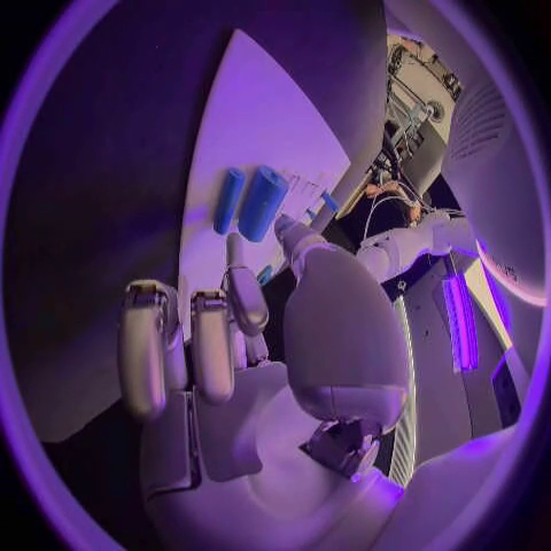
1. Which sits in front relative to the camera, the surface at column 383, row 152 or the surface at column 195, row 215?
The surface at column 195, row 215 is closer to the camera.
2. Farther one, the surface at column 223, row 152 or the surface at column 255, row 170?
It would be the surface at column 255, row 170.
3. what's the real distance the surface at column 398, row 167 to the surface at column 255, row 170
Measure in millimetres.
825mm or so.
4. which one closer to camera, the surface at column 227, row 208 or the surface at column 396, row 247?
The surface at column 227, row 208.
